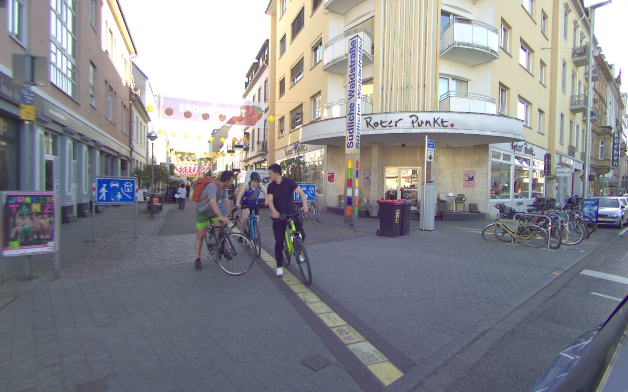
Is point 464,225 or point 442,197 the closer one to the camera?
point 464,225

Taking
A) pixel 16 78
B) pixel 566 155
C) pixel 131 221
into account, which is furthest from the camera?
pixel 566 155

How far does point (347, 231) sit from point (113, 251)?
624cm

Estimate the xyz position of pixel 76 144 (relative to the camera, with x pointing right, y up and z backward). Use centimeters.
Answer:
(-940, 185, -1306)

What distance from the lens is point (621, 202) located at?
15.8 meters

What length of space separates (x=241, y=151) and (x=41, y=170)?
3191 cm

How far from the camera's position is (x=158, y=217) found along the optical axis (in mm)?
13367

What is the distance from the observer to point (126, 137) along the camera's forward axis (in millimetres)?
23602

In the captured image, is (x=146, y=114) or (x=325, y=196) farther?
(x=146, y=114)

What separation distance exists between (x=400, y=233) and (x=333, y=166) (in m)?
8.38

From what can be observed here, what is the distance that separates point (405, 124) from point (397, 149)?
12.9 ft

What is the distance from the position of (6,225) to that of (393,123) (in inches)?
472

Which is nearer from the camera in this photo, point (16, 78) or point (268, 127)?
point (16, 78)

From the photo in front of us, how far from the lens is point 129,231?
367 inches

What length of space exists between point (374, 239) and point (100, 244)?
666 cm

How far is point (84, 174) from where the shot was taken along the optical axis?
13.4 metres

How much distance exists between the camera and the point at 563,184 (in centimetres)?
2702

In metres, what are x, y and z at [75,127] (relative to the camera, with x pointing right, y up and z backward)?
(-8.76, 2.34, -12.12)

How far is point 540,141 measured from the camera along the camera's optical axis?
831 inches

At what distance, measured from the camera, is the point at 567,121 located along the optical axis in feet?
86.5

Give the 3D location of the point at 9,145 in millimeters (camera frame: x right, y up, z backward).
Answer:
(-8165, 1223, -8832)

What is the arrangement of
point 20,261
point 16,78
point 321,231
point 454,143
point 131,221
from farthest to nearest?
point 454,143 → point 131,221 → point 321,231 → point 20,261 → point 16,78

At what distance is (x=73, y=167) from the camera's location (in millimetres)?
12751
